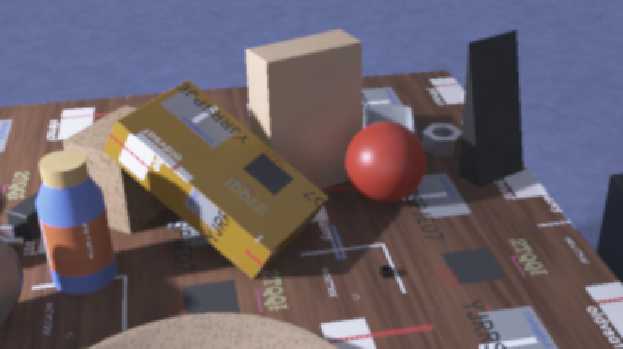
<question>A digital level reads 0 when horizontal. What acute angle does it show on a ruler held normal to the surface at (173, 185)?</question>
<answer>0°.</answer>
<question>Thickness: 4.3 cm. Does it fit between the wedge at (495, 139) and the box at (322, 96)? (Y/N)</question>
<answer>Y.</answer>
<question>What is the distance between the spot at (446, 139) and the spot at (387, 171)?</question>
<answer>12.3 cm.</answer>
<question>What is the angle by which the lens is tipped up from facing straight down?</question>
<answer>61°.</answer>
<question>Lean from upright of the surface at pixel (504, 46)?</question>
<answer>12°.</answer>
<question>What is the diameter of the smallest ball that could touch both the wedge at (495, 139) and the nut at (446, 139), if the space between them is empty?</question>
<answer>2.9 cm.</answer>
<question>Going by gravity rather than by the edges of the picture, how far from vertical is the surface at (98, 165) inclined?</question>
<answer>0°.</answer>
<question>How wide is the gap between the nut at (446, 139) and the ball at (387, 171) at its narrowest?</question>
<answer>5.4 cm.</answer>
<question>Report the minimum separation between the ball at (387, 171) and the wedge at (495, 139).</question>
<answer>4.3 cm.</answer>
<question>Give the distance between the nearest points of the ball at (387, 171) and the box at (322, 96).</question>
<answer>0.5 cm.</answer>
